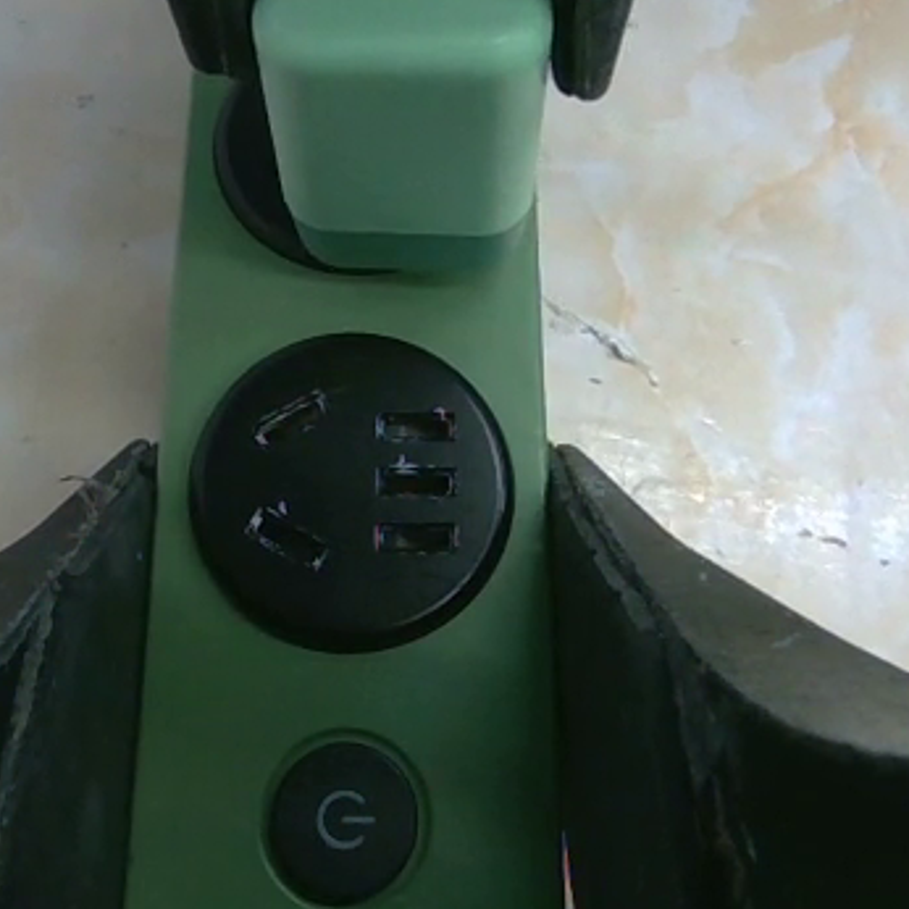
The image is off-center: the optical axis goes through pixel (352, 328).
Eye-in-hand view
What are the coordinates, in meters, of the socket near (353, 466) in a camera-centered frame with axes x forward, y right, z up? (0.126, 0.000, -0.015)
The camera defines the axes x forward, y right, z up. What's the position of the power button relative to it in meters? (0.114, -0.001, -0.048)
